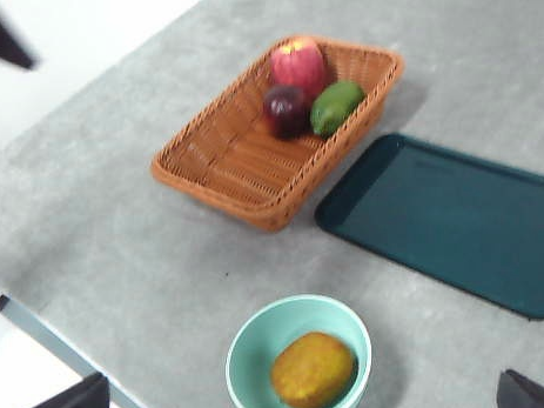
The distance from the camera to the brown wicker basket is 0.668 m.
Between the green fruit seen at column 342, row 97 and the dark green tray, the one that lies farther from the camera is the green fruit.
Measured across, the red fruit seen at column 297, row 62 comes to 0.073 m.
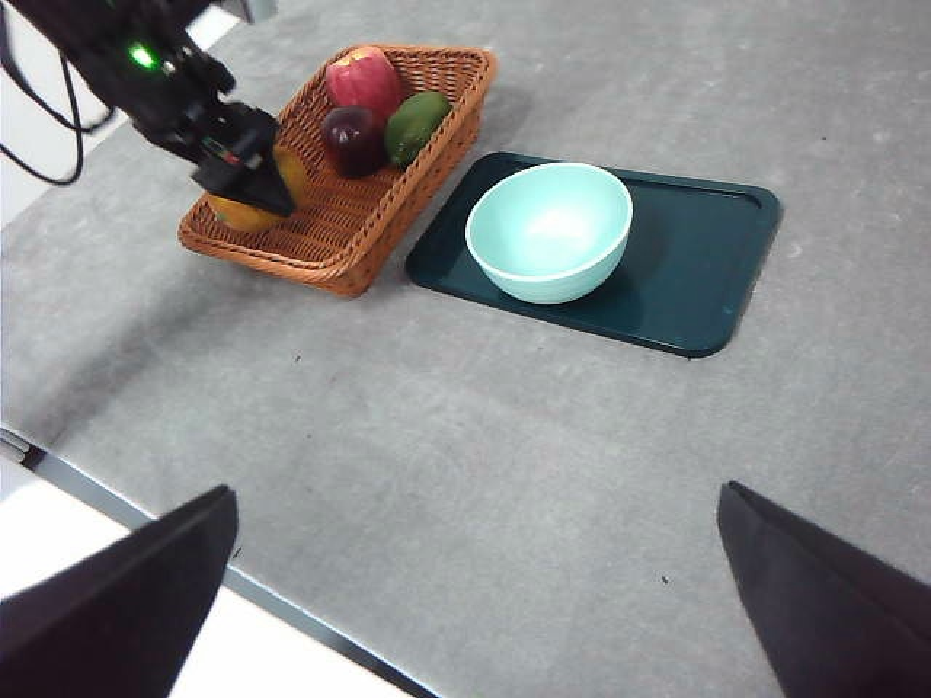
The distance from the camera to the brown wicker basket is 0.511 m.
Between the dark tray and the green fruit, the one that lies farther from the camera is the green fruit.
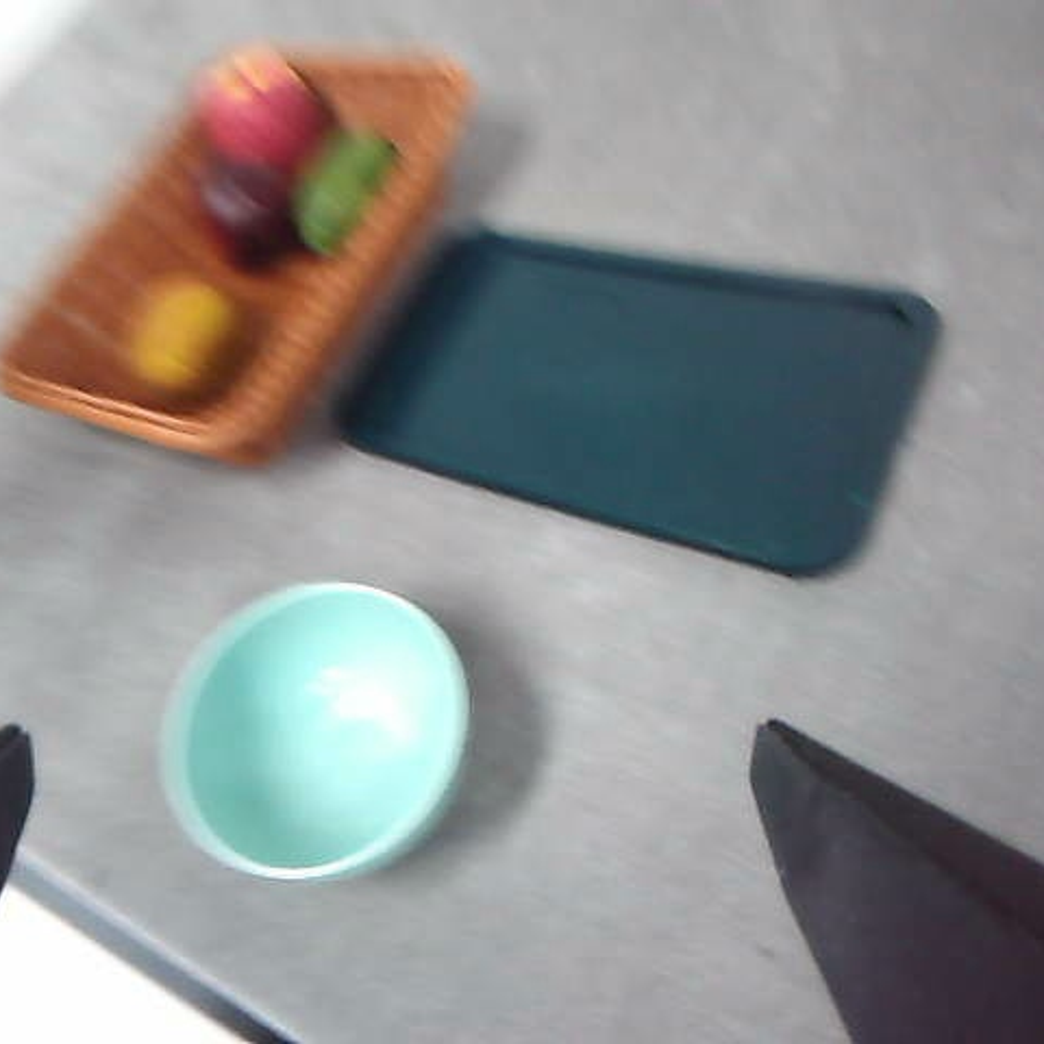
The distance from the camera to the wicker basket is 0.577 m.
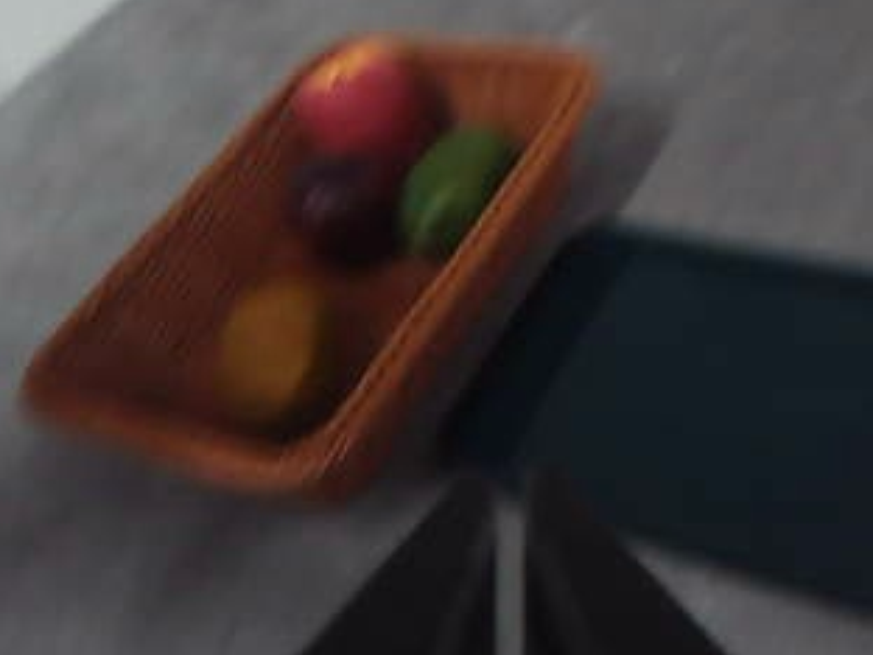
The distance from the camera to the green fruit is 0.615 m.
